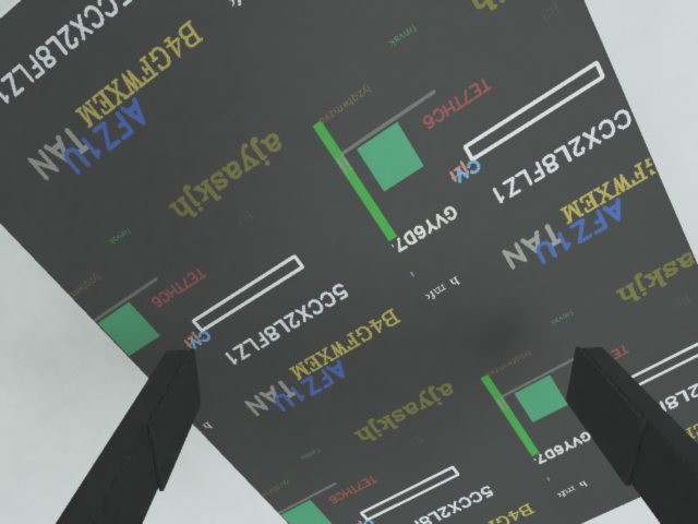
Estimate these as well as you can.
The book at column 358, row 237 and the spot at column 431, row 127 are 3.2 cm apart.
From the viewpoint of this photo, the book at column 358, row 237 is 12.4 cm away.
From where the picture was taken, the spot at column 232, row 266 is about 12.7 cm away.
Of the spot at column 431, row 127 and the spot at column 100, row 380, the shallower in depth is the spot at column 431, row 127.
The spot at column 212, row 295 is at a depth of 13.0 cm.
